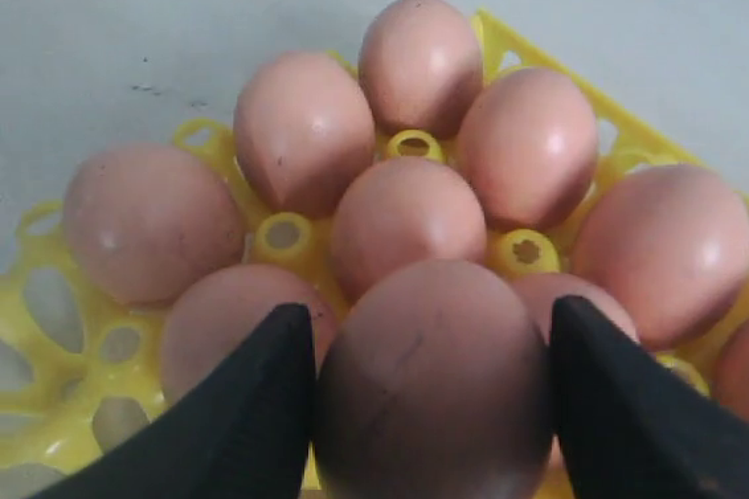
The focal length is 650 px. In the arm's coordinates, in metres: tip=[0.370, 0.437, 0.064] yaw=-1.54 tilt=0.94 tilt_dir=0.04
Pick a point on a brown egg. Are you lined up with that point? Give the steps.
Brown egg: at (430, 393)
Spot straight below the gripper: (429, 351)
Offset right in the image ≈ 0.000 m
Offset up in the image ≈ -0.012 m
Image right, in the arm's axes = (cos(yaw), sin(yaw)) = (cos(-1.54), sin(-1.54)) = (0.031, -1.000)
Image up, in the arm's axes = (-sin(yaw), cos(yaw)) = (1.000, 0.031)
Move = offset right × image right + offset up × image up = 0.000 × (0.031, -1.000) + (-0.012) × (1.000, 0.031) = (-0.012, 0.000) m
Target = tip + move = (0.370, 0.437) + (-0.012, 0.000) = (0.358, 0.437) m
Distance to move = √((-0.012)² + 0.000²) = 0.012 m
Lined up (within 0.02 m)? 0.012 < 0.02, so yes
